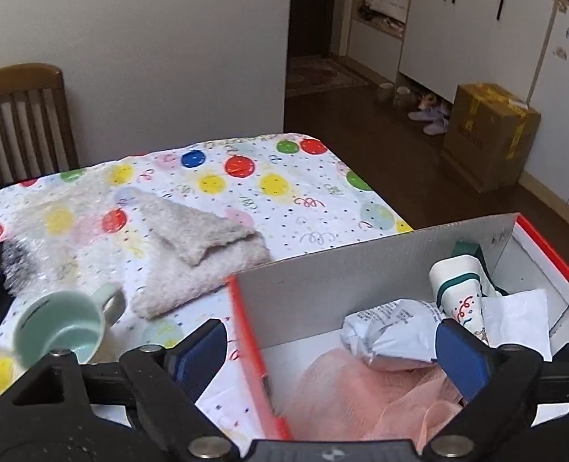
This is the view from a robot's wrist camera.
At what distance from the camera does the spot at x=179, y=97 appear?
[A] 49.3 inches
[B] 23.2 inches
=> [A] 49.3 inches
At what distance from the camera does the spot at x=306, y=250 appear?
[A] 18.5 inches
[B] 9.2 inches
=> [A] 18.5 inches
At what distance from the camera does the spot at x=515, y=37 appear?
[A] 235.2 inches
[B] 122.9 inches
[C] 64.2 inches
[D] 33.5 inches
=> [C] 64.2 inches
At what distance from the camera does the spot at x=33, y=386 appear?
[A] 5.1 inches
[B] 3.1 inches
[C] 8.4 inches
[D] 1.9 inches
=> [B] 3.1 inches
At what distance from the camera does the spot at x=536, y=461 appear?
[A] 1.9 inches
[B] 3.3 inches
=> [A] 1.9 inches
At what distance from the camera does the spot at x=444, y=35 appear?
[A] 155.8 inches
[B] 81.0 inches
=> [B] 81.0 inches
